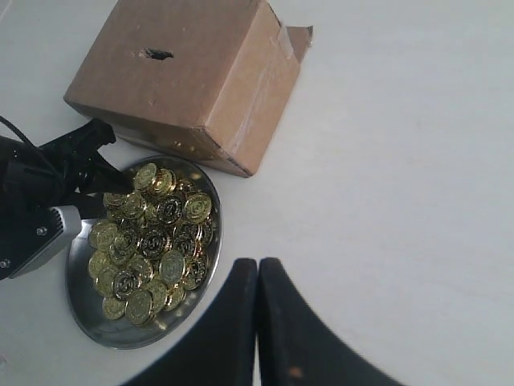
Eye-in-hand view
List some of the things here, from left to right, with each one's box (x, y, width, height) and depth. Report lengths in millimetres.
1. brown cardboard box: [64, 0, 248, 176]; 340 mm
2. round metal tray: [66, 156, 156, 193]; 434 mm
3. gold coin: [88, 250, 21, 29]; 452 mm
4. gold coin: [88, 219, 29, 33]; 463 mm
5. gold coin: [96, 265, 22, 33]; 433 mm
6. gold coin: [102, 298, 24, 22]; 414 mm
7. gold coin: [103, 192, 24, 17]; 469 mm
8. gold coin: [112, 269, 29, 32]; 419 mm
9. gold coin: [121, 191, 25, 29]; 448 mm
10. gold coin: [125, 290, 28, 36]; 399 mm
11. gold coin: [127, 255, 26, 29]; 414 mm
12. gold coin: [134, 162, 23, 29]; 451 mm
13. gold coin: [139, 228, 32, 31]; 418 mm
14. gold coin: [144, 279, 24, 35]; 397 mm
15. gold coin: [149, 169, 28, 28]; 439 mm
16. gold coin: [157, 196, 27, 29]; 426 mm
17. gold coin: [159, 250, 27, 35]; 395 mm
18. gold coin: [164, 285, 22, 26]; 390 mm
19. gold coin: [182, 257, 25, 33]; 387 mm
20. gold coin: [183, 192, 29, 32]; 410 mm

